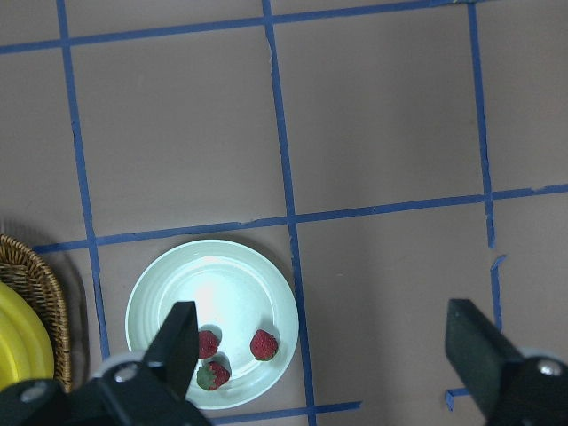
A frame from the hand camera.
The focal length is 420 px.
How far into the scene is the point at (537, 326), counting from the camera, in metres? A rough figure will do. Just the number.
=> 0.51
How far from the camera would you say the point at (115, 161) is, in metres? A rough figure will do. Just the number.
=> 0.48
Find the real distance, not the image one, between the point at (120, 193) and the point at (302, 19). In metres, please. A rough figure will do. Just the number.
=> 0.29
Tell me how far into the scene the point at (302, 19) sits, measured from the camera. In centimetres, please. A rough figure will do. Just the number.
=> 48
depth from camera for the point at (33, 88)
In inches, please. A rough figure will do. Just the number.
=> 19
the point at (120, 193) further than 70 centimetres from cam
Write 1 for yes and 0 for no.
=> 0
